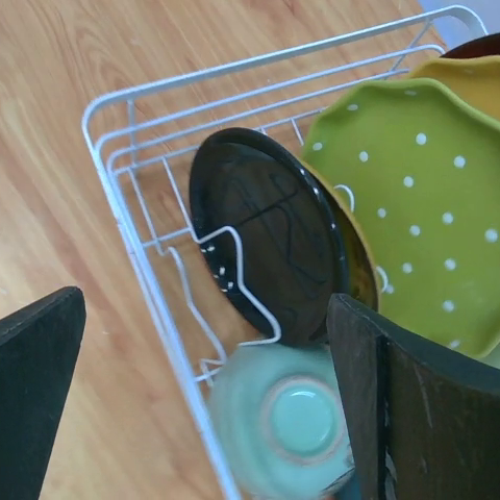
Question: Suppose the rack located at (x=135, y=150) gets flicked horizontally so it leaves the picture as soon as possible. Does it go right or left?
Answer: left

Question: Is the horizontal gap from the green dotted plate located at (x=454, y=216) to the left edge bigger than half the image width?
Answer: yes

